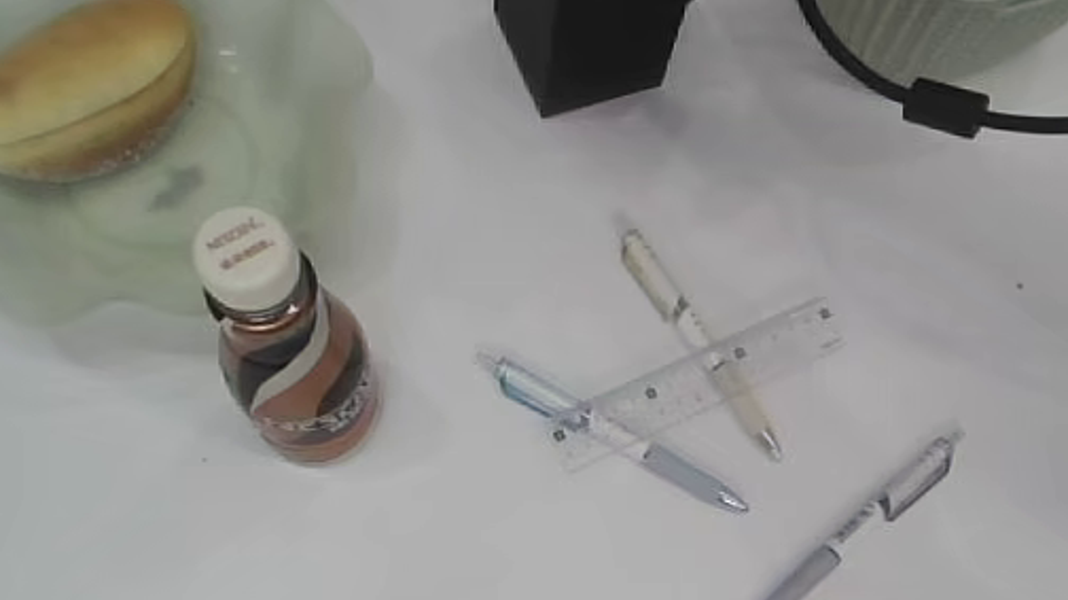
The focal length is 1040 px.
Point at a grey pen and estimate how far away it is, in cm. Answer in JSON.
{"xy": [929, 467], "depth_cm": 50.8}
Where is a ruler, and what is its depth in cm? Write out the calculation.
Position in the image: (789, 340)
Edges: (555, 447), (833, 321)
Size in the image = √((833 − 555)² + (447 − 321)²) = 305 px
Actual size ≈ 15.8 cm
Depth = focal length × actual size ÷ size in the image = 1040 × 15.8 ÷ 305 = 53.9 cm
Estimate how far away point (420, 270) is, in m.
0.52
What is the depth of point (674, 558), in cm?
48.9
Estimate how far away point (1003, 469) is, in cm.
51.8
